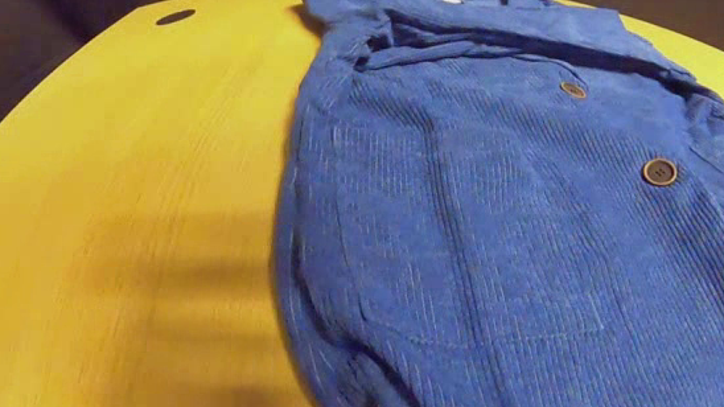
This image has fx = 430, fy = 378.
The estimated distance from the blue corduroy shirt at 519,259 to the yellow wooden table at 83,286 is 24cm.
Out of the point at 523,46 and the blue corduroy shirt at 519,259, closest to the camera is the blue corduroy shirt at 519,259.
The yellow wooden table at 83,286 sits 20cm from the camera.
